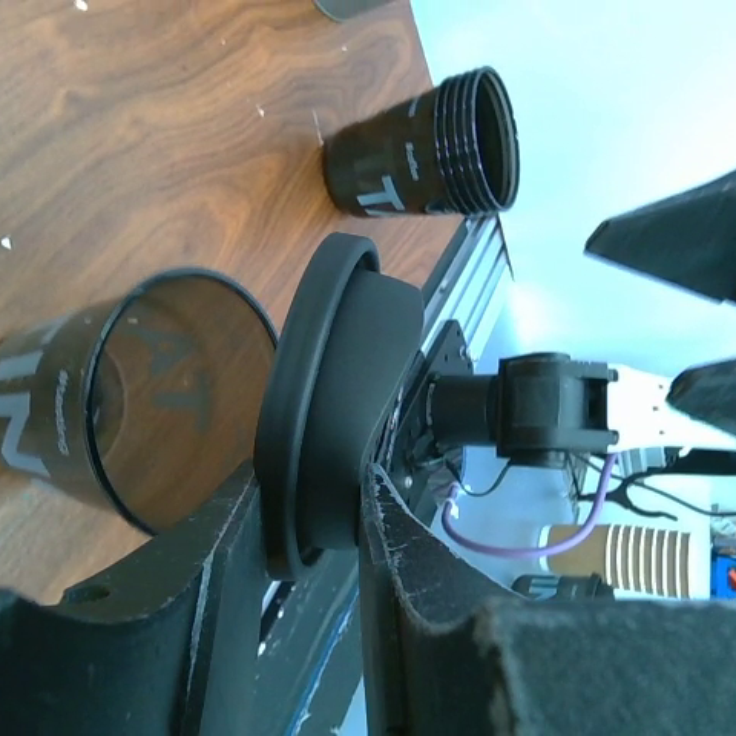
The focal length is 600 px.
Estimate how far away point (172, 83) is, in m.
0.306
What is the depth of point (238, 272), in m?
0.344
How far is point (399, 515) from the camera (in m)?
0.105
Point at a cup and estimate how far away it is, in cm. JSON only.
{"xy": [436, 154], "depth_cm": 36.0}
